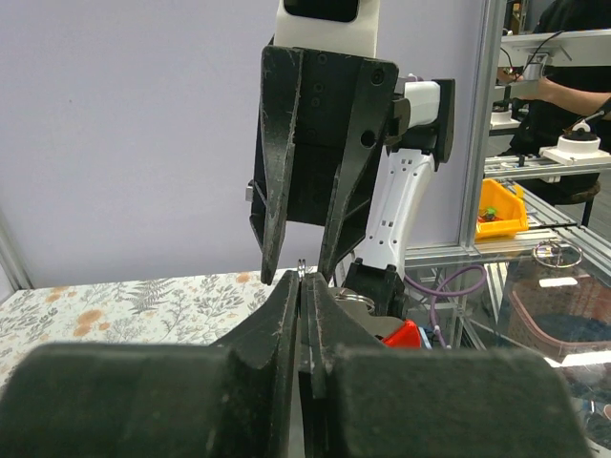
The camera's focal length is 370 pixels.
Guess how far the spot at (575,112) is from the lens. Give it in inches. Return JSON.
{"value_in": 48.2}
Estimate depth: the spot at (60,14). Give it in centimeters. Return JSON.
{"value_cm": 63.9}
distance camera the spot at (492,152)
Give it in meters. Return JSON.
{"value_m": 1.577}
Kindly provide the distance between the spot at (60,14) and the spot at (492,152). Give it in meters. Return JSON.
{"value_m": 1.538}
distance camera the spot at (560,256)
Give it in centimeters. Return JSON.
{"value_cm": 75.8}
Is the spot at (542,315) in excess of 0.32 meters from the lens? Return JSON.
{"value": true}
